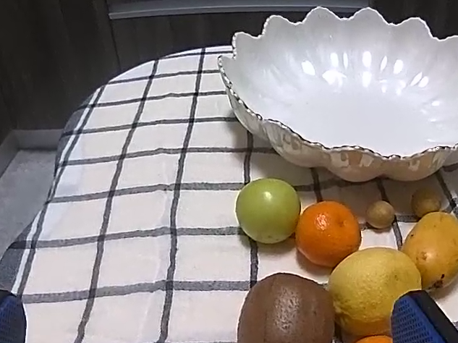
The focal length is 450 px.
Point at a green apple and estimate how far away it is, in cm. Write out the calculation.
Location: (269, 210)
Opposite edges: (268, 178), (268, 244)
Size in pixels = 244 - 178 = 66 px
Physical size: about 4.9 cm
Distance from the camera = focal length * physical size / size in pixels = 450 * 4.9 / 66 = 33.4 cm
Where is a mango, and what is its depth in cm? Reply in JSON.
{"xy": [435, 251], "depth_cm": 27.1}
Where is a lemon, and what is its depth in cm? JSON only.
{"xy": [372, 289], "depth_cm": 23.8}
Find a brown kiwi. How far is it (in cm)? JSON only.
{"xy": [286, 327], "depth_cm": 22.8}
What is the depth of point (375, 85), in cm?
49.3
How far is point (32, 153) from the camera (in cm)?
129.0
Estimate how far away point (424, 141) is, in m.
0.41
